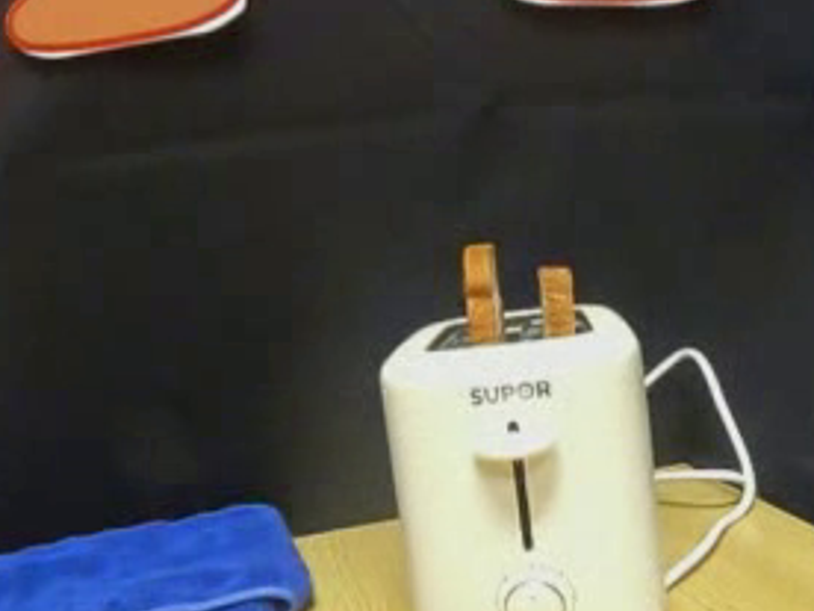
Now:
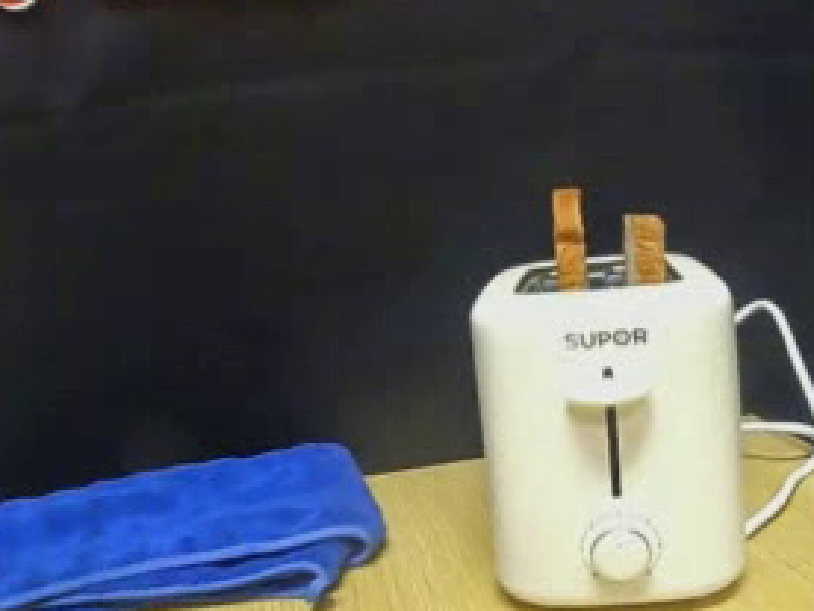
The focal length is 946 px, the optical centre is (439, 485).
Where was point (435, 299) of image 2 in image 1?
[354, 359]
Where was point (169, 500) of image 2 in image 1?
[99, 561]
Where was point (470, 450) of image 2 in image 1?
[388, 508]
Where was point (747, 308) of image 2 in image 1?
[670, 357]
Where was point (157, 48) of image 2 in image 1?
[79, 110]
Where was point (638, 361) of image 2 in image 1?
[543, 414]
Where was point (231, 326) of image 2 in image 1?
[156, 387]
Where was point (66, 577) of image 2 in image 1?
out of view
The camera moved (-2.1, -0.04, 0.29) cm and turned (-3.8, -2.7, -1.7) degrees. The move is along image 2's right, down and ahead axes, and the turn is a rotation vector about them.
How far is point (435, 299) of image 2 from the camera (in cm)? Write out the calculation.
In image 1: (354, 359)
Lens distortion: too large to triangulate
Estimated depth ≈ 67.4 cm
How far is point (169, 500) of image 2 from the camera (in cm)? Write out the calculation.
In image 1: (99, 561)
Lens distortion: too large to triangulate
Estimated depth ≈ 65.1 cm
